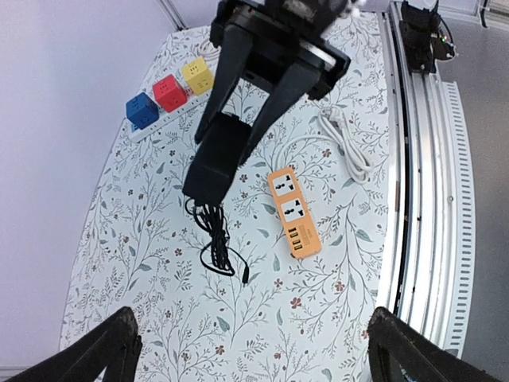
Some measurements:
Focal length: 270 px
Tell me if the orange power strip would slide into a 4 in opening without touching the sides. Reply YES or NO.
YES

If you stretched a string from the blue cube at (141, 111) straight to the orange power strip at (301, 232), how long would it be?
17.9 in

